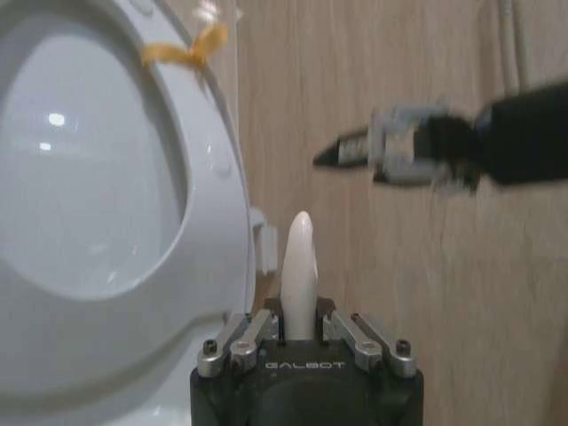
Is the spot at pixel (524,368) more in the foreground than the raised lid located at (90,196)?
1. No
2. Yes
1
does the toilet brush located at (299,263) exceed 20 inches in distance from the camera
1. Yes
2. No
2
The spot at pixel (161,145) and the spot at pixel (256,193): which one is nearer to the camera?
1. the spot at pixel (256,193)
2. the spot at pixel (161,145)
2
